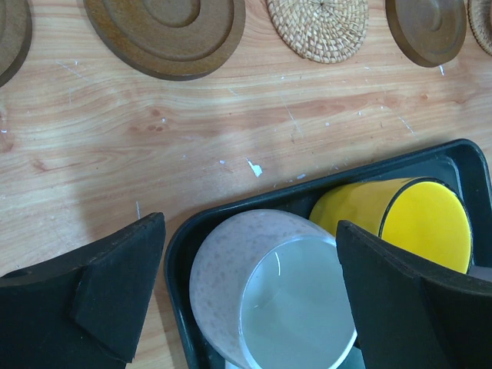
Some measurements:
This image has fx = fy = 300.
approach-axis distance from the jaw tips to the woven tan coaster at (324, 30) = 19.0 cm
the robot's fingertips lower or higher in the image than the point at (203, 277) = Higher
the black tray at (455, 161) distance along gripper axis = 15.6 cm
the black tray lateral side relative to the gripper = Right
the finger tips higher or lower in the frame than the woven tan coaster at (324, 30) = Lower
